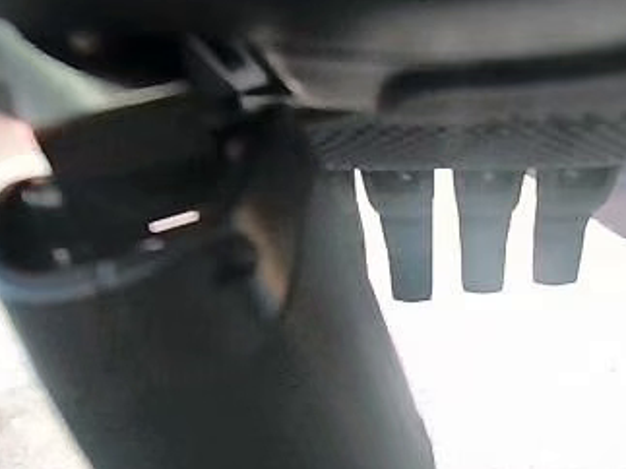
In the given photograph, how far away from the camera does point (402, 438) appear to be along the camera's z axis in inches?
2.93

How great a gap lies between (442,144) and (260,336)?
30mm

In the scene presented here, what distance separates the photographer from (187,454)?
0.207ft

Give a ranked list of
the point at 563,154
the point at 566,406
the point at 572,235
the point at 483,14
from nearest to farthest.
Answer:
the point at 483,14, the point at 563,154, the point at 572,235, the point at 566,406

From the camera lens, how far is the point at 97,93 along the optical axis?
0.06m

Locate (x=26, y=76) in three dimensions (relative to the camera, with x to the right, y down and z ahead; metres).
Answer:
(-0.025, -0.013, 0.061)

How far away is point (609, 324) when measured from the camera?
2.560 ft

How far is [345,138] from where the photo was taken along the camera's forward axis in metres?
0.07

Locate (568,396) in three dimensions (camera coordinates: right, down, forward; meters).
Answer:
(0.316, 0.199, 0.667)

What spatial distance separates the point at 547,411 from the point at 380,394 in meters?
0.67

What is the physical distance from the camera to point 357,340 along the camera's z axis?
7.0cm

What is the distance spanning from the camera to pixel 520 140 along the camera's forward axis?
66 millimetres

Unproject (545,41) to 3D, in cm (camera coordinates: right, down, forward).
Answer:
(2.0, -1.6, 5.0)

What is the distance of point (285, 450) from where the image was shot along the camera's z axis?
6.5 centimetres

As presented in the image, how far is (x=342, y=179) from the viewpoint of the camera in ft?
0.24

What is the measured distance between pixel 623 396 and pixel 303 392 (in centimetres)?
70.8

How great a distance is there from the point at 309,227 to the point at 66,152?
0.93 inches

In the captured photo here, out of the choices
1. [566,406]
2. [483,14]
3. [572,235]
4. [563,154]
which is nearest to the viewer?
[483,14]

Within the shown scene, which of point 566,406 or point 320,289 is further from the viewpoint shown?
point 566,406

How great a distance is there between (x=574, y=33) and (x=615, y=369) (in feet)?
2.50

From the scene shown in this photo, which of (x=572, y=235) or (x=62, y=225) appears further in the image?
(x=572, y=235)

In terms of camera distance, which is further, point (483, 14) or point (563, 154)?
point (563, 154)

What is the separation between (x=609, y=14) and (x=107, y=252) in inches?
1.95
